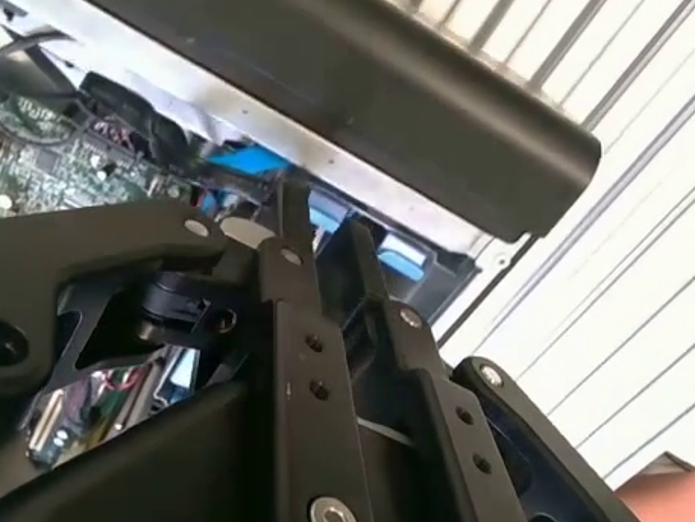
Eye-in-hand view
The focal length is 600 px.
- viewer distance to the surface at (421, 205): 18 cm
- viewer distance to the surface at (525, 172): 18 cm
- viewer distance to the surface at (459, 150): 17 cm
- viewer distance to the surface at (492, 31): 31 cm
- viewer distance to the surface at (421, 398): 10 cm
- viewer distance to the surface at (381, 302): 13 cm
